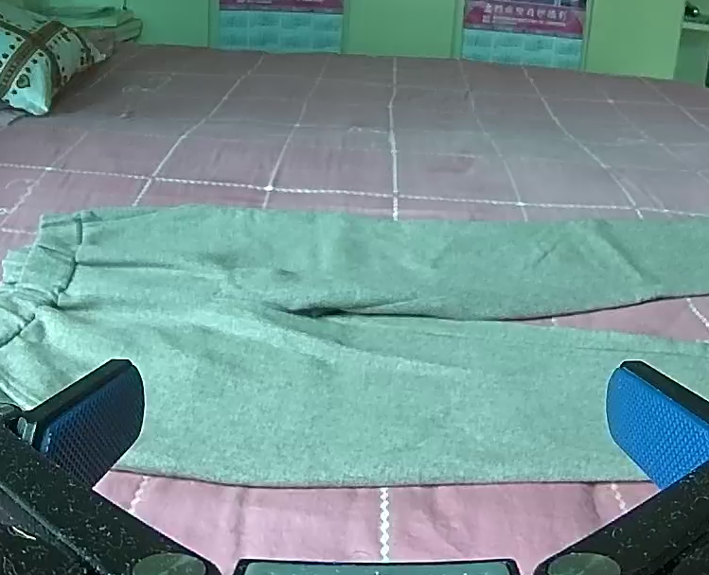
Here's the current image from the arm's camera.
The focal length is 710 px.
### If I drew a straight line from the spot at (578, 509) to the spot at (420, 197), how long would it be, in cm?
49.2 centimeters

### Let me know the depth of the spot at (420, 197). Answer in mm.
819 millimeters

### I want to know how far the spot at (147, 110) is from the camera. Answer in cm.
107.9 centimeters

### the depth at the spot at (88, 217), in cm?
69.6 centimeters

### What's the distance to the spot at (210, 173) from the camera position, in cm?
85.1 centimeters

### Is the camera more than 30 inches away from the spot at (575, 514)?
no

